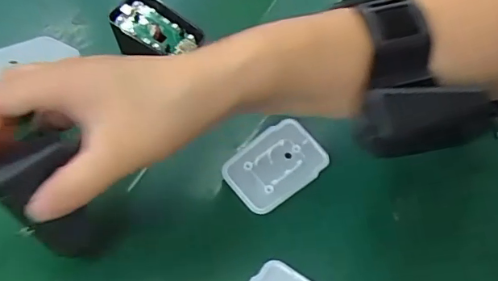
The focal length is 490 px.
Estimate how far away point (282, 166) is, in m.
0.328
